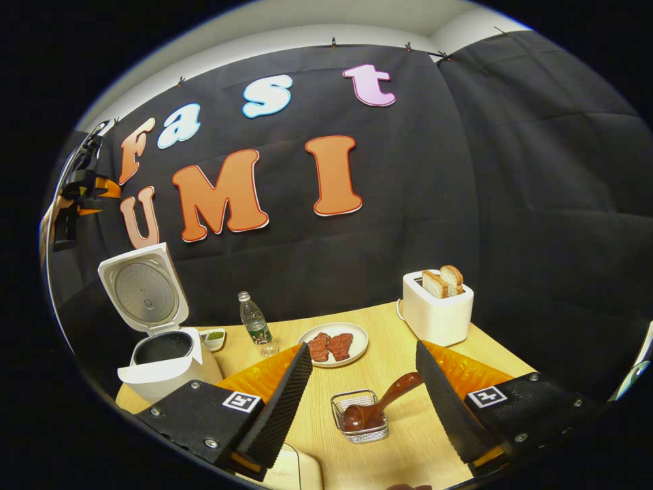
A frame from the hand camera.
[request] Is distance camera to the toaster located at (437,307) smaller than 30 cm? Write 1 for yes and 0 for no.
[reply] 0
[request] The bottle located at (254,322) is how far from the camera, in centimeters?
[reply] The bottle located at (254,322) sits about 49.7 cm away.
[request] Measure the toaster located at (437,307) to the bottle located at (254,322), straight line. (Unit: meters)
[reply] That's roughly 0.426 m.
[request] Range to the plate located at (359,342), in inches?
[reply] Approximately 20.1 in.
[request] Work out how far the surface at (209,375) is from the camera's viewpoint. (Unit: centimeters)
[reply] I'd estimate 31.1 cm.
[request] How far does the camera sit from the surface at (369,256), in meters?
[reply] It's 0.731 m away.
